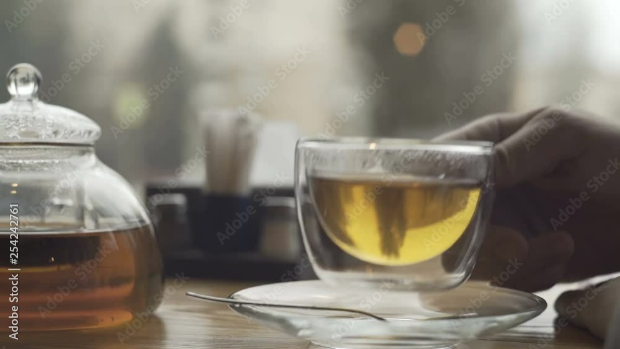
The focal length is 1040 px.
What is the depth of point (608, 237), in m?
0.645
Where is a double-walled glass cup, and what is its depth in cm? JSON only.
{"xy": [394, 210], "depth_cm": 50.4}
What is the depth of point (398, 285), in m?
0.510
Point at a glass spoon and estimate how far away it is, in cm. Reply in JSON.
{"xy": [312, 307], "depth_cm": 42.9}
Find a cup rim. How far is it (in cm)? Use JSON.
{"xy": [395, 144], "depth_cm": 49.9}
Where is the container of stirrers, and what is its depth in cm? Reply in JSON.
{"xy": [229, 183], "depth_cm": 76.2}
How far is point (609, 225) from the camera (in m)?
0.642
